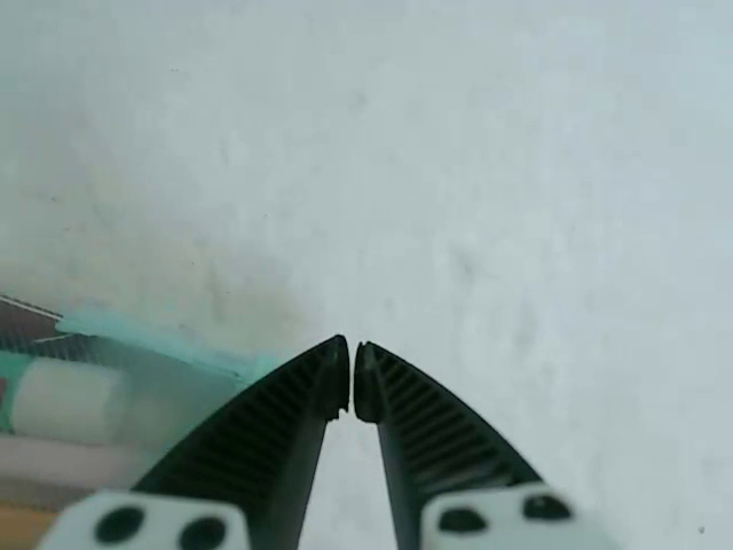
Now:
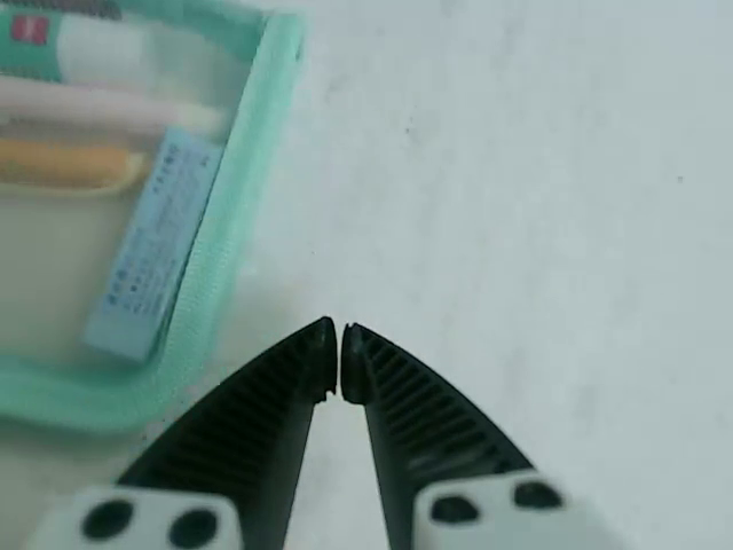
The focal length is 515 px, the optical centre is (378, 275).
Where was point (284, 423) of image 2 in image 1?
on the gripper
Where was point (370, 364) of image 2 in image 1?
on the gripper
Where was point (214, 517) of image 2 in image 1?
on the gripper
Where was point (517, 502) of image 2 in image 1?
on the gripper
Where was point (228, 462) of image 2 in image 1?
on the gripper
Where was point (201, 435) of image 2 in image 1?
on the gripper
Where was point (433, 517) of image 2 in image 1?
on the gripper
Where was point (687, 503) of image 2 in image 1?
out of view
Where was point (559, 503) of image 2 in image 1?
on the gripper
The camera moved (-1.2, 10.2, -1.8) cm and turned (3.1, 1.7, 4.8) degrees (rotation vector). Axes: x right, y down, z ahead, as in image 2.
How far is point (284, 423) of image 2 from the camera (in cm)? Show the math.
In image 1: it moves with the camera, so can't triangulate
Estimated depth ≈ 9.9 cm
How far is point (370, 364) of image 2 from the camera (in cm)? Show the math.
In image 1: it moves with the camera, so can't triangulate
Estimated depth ≈ 11.9 cm
